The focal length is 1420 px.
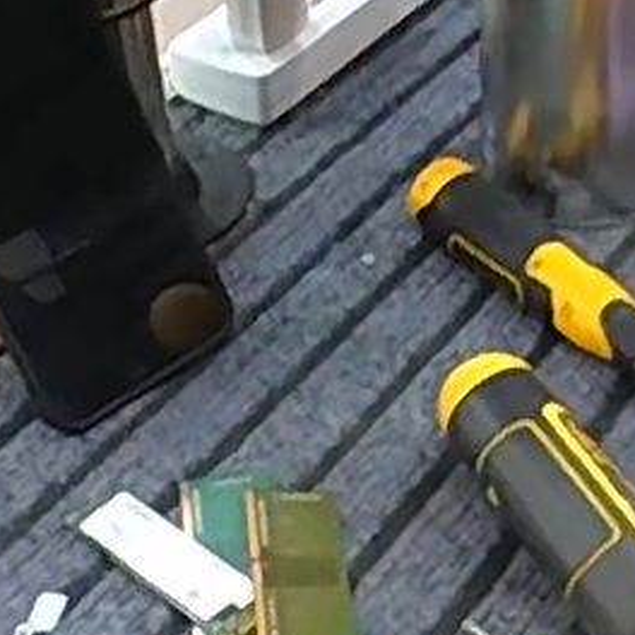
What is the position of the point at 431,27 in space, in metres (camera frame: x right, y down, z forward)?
(0.059, -0.149, 0.723)

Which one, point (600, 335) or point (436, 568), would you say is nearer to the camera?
point (436, 568)

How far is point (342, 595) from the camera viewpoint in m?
0.443

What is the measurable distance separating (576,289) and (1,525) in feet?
0.715

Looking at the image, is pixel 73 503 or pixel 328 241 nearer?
pixel 73 503

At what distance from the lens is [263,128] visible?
65.4 centimetres

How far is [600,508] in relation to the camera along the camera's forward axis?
0.416 meters

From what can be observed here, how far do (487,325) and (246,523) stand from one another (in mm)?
130

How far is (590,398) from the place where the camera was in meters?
0.506

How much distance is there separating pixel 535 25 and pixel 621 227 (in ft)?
0.312

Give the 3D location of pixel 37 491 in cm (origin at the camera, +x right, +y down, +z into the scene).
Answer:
(-9.5, 5.9, 49.1)

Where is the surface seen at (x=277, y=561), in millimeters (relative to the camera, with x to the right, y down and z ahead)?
(-12, 76, 448)

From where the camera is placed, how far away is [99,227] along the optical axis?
1.733 ft

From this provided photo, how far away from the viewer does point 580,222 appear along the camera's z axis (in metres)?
0.571

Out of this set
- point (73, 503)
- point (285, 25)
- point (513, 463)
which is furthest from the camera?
point (285, 25)

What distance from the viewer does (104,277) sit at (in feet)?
1.756

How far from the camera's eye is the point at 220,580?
0.446m

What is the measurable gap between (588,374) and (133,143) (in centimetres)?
18.5

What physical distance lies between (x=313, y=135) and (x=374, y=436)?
200 mm

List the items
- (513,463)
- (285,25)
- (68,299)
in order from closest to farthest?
(513,463)
(68,299)
(285,25)

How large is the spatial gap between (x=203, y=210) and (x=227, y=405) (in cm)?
12.3

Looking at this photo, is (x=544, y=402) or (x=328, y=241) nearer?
(x=544, y=402)

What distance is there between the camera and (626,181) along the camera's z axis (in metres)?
0.581
